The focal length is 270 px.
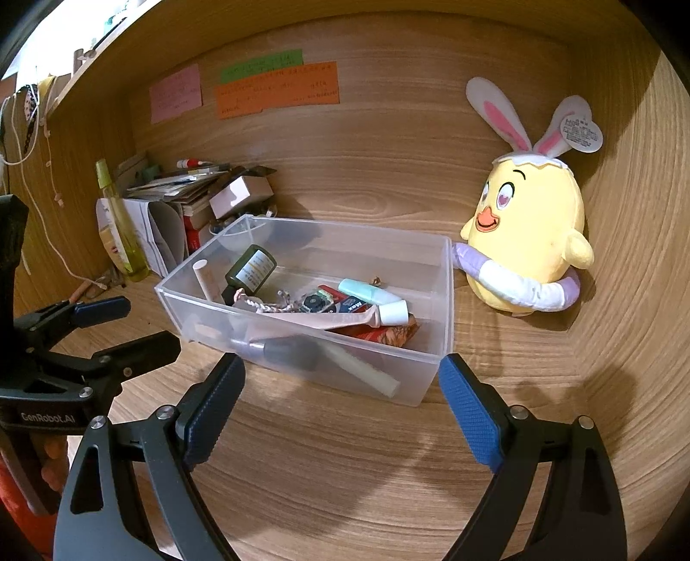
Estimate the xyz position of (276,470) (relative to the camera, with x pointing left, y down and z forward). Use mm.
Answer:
(47, 135, 158)

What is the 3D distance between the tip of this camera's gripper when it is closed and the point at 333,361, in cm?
5.9

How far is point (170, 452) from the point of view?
0.168ft

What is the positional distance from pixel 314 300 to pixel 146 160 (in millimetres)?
500

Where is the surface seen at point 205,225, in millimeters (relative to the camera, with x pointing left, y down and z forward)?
(210, -95, 371)

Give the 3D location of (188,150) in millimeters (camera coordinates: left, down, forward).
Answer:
(281, -251, 389)

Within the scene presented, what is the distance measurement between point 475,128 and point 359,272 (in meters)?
0.247

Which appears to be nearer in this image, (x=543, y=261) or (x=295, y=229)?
(x=543, y=261)

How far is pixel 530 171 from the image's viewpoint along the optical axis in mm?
190

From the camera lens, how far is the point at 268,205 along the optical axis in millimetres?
399

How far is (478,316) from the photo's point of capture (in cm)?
27.0

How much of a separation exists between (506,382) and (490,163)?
0.272 meters

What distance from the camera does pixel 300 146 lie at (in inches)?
13.79

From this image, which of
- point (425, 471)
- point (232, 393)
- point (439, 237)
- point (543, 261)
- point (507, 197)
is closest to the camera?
point (232, 393)

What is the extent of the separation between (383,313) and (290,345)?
80 millimetres

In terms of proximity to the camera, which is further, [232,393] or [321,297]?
[321,297]

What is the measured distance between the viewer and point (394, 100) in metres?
0.278

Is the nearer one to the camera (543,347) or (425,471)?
(425,471)

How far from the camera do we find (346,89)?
0.932ft

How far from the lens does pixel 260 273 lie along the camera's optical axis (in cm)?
29.0

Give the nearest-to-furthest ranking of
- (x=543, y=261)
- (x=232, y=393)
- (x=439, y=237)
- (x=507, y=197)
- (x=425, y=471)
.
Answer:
(x=232, y=393), (x=425, y=471), (x=543, y=261), (x=507, y=197), (x=439, y=237)

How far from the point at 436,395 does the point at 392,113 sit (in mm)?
330

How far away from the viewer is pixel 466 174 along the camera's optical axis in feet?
1.016

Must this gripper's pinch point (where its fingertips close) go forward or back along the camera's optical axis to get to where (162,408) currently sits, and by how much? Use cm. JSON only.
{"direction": "back", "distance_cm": 6.1}

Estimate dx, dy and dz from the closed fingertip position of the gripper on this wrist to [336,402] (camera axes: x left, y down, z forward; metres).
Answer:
(0.004, 0.060, 0.075)

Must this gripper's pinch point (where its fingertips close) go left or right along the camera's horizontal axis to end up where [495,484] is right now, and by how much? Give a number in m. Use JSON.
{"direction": "right", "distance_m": 0.037}

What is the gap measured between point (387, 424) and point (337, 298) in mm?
146
